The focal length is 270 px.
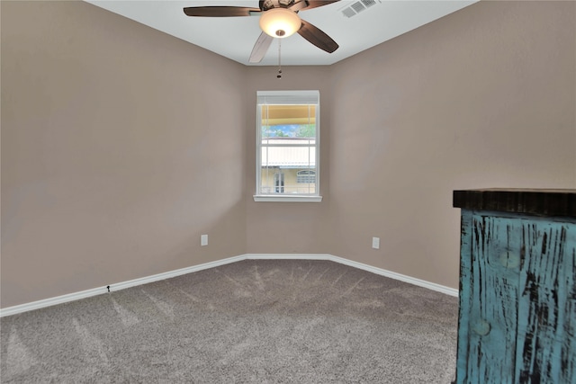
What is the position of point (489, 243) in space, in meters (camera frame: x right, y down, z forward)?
(0.29, 0.08, 0.40)

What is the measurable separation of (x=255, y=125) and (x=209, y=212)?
1228 millimetres

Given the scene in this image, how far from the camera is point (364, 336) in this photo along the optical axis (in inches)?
67.8

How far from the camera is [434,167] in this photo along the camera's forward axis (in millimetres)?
2518

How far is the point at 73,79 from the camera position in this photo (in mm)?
2209

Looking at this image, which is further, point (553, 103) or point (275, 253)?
point (275, 253)

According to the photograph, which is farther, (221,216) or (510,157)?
(221,216)

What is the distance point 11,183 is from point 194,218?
4.78ft

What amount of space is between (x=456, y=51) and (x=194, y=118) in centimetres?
258

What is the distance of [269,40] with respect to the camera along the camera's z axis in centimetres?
215

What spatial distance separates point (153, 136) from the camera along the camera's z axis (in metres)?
2.66

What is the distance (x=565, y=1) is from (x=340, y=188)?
228cm

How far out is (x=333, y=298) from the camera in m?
2.29

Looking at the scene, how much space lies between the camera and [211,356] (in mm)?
1523

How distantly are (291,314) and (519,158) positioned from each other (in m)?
2.07

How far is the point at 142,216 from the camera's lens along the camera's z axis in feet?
8.57

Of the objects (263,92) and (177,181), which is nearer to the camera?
(177,181)

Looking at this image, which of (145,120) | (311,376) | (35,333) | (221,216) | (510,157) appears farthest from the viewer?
(221,216)

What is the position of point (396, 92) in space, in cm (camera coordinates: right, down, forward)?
(110, -102, 277)

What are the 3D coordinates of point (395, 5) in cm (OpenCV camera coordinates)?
(90, -156, 227)

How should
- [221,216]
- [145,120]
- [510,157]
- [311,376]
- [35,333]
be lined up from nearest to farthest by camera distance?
[311,376] < [35,333] < [510,157] < [145,120] < [221,216]

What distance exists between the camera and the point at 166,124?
2742mm

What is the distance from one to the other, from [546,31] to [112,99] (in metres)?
3.42
